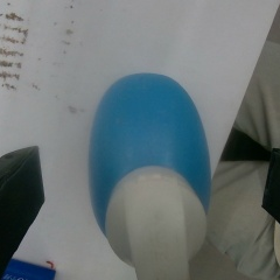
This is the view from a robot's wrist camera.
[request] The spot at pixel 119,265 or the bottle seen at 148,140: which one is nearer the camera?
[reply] The bottle seen at 148,140
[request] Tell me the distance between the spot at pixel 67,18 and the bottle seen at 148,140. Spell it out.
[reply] Twenty centimetres
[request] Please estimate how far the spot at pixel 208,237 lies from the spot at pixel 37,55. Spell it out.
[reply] Thirty-seven centimetres
